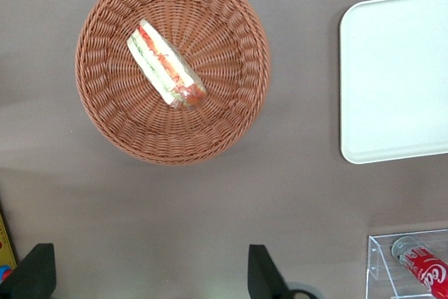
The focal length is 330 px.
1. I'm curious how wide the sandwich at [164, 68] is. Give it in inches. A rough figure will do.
2
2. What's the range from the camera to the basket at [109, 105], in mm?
545
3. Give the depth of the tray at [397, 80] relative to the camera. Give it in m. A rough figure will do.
0.54
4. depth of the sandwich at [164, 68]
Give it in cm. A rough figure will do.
45
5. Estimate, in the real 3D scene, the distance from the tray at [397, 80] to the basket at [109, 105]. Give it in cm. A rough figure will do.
48
